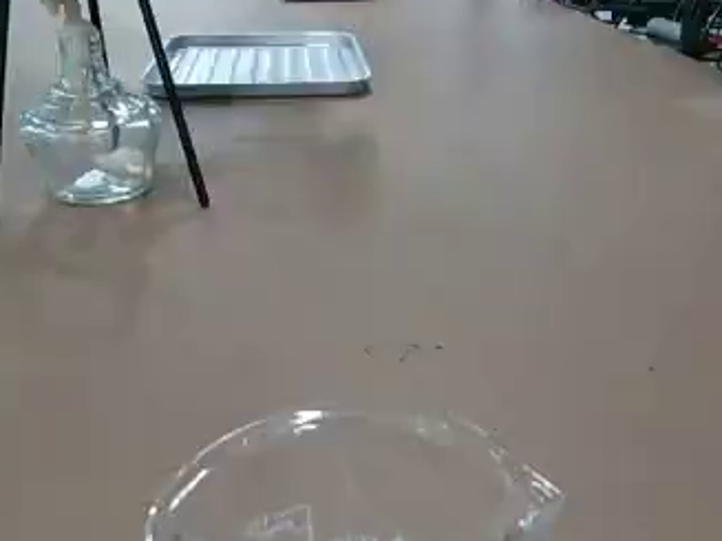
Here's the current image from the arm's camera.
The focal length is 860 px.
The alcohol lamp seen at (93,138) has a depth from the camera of 47.6 centimeters.
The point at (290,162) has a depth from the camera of 56.4 centimeters.
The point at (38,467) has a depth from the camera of 27.3 centimeters.
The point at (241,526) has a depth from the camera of 16.9 centimeters.
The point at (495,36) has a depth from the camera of 101.8 centimeters.
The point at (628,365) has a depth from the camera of 32.2 centimeters.
